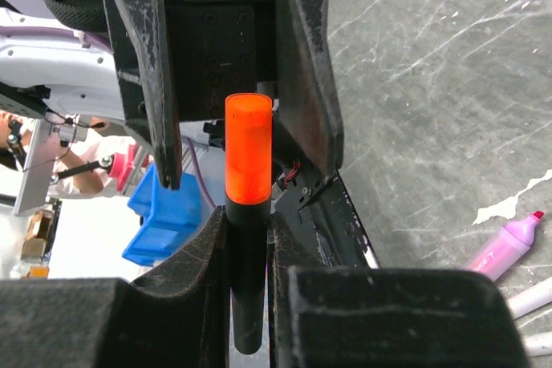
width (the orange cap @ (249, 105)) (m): 0.015
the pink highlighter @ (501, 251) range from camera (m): 0.261
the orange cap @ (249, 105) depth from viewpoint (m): 0.107
